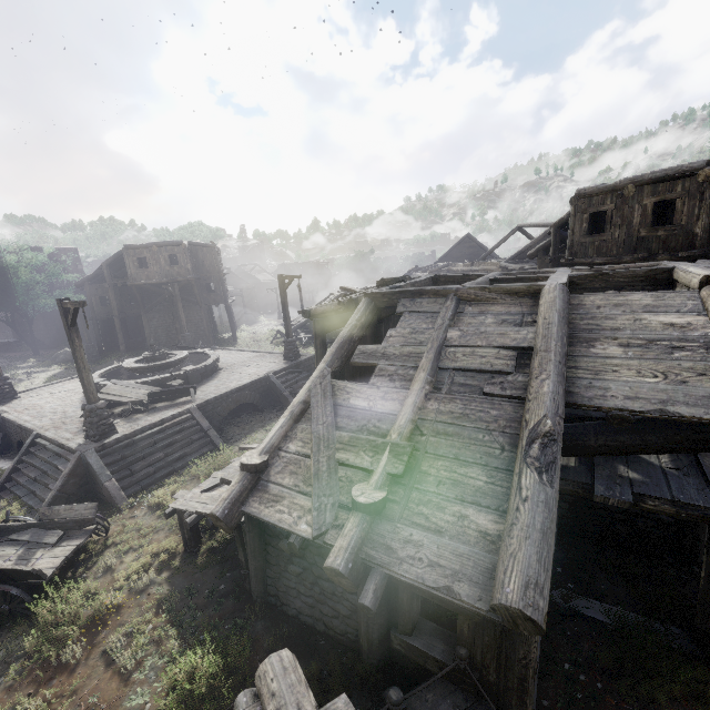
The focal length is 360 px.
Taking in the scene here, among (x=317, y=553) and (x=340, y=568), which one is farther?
(x=317, y=553)

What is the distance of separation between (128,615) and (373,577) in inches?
242

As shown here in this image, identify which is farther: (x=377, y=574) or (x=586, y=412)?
(x=586, y=412)

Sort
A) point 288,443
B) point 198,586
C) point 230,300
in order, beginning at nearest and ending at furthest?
point 288,443 → point 198,586 → point 230,300

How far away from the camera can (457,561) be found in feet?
14.5

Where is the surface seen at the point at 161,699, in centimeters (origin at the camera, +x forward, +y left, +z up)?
(582, 317, -565)

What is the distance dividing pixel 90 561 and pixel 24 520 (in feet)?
7.81

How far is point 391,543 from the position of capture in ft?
15.9

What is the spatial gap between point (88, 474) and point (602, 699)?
13694 millimetres

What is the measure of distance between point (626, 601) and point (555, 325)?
5.42 m

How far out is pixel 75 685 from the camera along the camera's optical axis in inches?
242

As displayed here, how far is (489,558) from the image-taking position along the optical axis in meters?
4.35

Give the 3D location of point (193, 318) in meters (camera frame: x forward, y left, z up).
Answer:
(33.28, 15.13, 3.38)

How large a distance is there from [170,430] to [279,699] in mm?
12026

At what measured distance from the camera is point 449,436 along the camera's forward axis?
19.1 ft

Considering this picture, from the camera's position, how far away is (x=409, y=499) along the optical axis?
5.28 meters

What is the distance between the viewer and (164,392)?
1501 cm

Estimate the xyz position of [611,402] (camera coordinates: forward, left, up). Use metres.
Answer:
(5.30, -3.83, -0.70)

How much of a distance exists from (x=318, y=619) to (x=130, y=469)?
8.57m

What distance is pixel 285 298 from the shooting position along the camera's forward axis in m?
19.7

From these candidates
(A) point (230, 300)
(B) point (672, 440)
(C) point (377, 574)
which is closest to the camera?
(C) point (377, 574)

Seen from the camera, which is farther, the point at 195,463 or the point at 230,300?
the point at 230,300

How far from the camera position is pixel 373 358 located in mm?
8000
